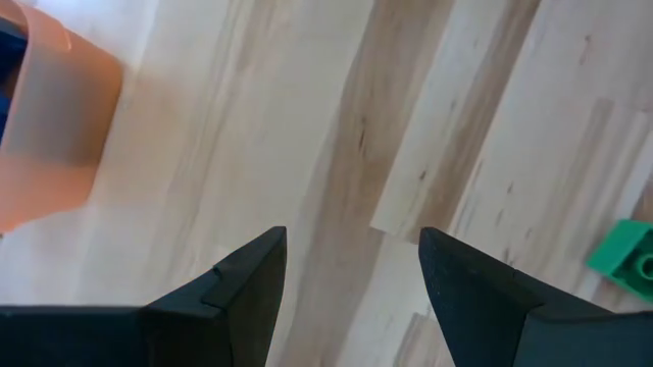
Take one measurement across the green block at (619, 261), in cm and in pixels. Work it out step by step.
Actual size ≈ 3.6 cm
Edges: (619, 220), (619, 286)
Size in pixels = 286 - 220 = 66 px
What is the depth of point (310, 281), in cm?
21.1
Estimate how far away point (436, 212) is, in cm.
19.7
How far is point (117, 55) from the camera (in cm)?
21.9
